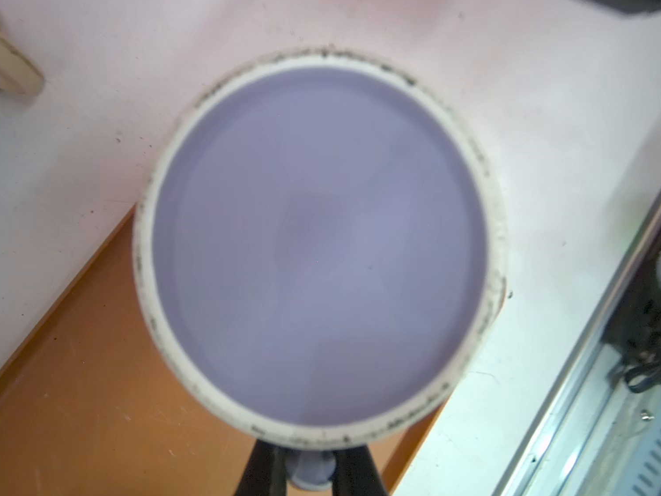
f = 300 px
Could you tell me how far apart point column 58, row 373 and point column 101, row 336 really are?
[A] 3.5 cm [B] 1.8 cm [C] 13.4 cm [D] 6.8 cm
A
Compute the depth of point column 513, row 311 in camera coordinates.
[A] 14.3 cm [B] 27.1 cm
B
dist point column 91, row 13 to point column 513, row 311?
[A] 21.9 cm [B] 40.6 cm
B
